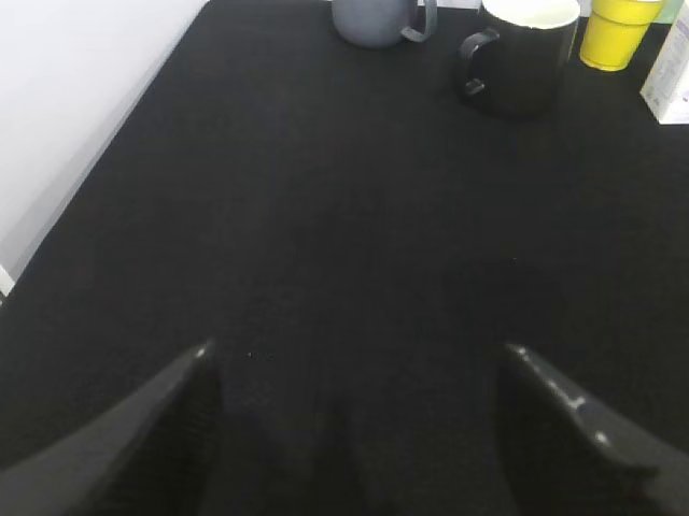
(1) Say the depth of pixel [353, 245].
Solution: about 14.6 inches
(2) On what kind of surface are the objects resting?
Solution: A plain black tabletop
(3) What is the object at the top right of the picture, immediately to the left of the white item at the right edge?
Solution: A yellow cup or pot
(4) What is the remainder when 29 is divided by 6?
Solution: The remainder is 5, since 6 multiplied by 4 is 24.
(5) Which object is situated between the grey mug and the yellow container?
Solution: A black mug with a pale interior is situated between them.
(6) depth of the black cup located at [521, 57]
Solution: about 17.3 inches
